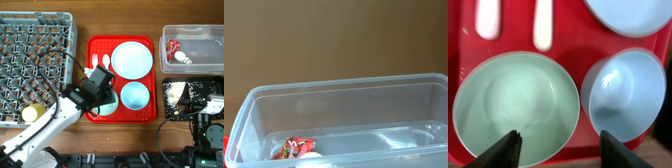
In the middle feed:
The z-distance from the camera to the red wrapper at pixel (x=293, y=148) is 15in.
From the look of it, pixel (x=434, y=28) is 24in from the camera.
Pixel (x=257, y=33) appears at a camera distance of 22in.
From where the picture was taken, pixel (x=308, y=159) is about 9in away.
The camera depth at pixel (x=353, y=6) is 22in.
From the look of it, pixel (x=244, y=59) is 23in from the camera.
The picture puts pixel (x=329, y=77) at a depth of 25in.
